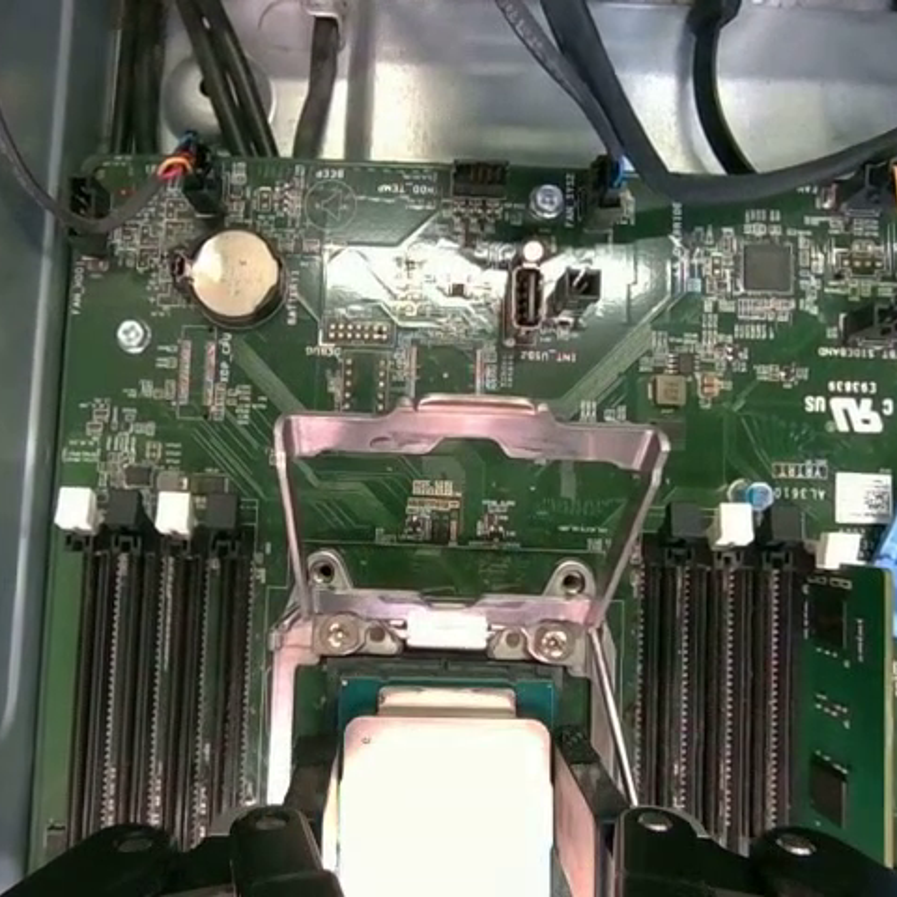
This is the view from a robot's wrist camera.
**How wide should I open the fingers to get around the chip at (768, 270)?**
1.2 centimetres

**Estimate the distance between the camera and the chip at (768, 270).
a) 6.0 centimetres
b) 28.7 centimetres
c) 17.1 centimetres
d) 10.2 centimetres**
c

